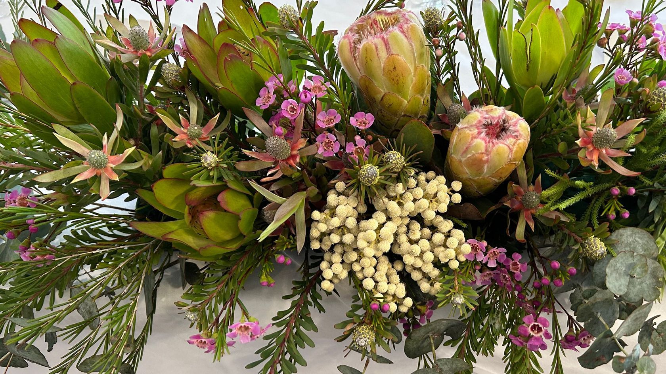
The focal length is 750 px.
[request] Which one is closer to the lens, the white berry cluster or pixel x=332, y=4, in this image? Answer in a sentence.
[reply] It's the white berry cluster.
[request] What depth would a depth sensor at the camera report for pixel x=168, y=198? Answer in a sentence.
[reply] The depth is 580 mm.
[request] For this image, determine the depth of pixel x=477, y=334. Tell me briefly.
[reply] About 630 mm from the camera.
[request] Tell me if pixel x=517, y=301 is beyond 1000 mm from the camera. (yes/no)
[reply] No.
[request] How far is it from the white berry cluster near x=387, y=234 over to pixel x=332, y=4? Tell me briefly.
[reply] About 701 mm apart.
